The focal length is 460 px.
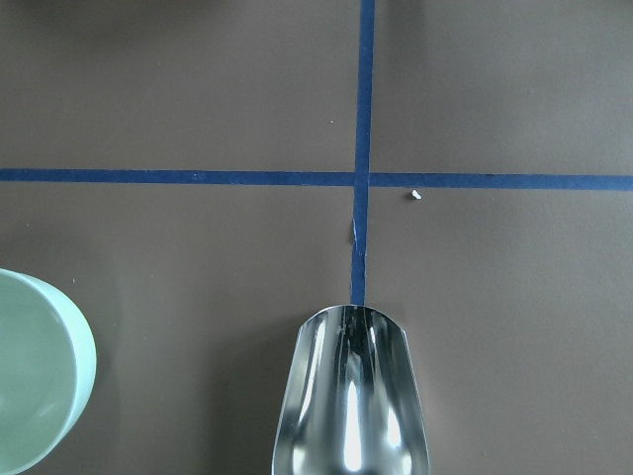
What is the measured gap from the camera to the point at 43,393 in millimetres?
342

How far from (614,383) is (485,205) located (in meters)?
0.15

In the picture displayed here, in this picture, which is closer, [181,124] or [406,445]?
[406,445]

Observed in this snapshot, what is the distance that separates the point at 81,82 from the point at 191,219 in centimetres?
13.9

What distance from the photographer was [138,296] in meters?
0.34

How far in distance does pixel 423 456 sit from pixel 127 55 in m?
0.36

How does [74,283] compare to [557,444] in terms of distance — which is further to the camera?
[74,283]

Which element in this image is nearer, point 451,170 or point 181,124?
point 451,170

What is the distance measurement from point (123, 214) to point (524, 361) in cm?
30.8

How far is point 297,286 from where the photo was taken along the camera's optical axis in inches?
13.02

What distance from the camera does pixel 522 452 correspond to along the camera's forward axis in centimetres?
31.0

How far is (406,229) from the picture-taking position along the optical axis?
32.4 cm

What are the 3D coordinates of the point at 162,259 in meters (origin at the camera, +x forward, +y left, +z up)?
(0.342, 0.116, -0.018)

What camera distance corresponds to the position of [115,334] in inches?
13.55

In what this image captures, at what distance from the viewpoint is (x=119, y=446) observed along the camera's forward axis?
0.34 metres

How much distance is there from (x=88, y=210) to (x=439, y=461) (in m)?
0.32

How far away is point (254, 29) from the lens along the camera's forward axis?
34.0 centimetres

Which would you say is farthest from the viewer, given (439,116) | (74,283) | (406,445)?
(74,283)

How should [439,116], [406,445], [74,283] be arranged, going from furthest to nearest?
[74,283] > [439,116] > [406,445]

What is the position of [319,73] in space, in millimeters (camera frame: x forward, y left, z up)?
(334, -2, 119)

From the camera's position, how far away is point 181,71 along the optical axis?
1.132ft

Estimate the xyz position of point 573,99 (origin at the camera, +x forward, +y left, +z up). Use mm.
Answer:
(315, -176, 94)

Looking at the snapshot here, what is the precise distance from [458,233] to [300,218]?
0.369ft
